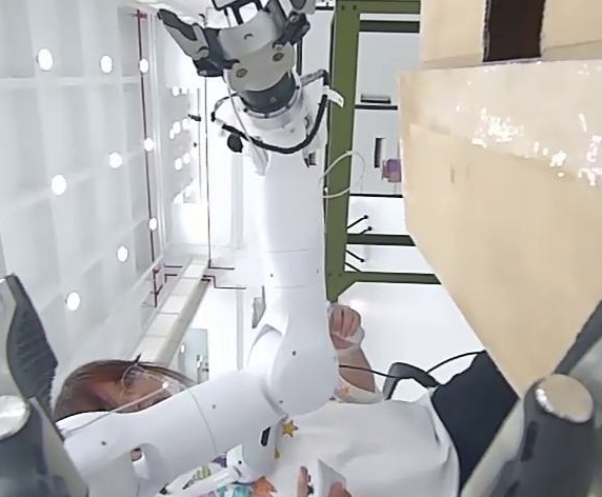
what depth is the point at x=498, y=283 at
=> Approximately 19.6 cm.
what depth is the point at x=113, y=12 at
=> Approximately 631.7 cm.
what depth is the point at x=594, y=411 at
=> Approximately 7.0 cm.
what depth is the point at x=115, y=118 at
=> Approximately 645.0 cm.
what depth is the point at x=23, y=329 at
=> Approximately 9.8 cm.
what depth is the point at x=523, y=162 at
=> Approximately 16.3 cm.
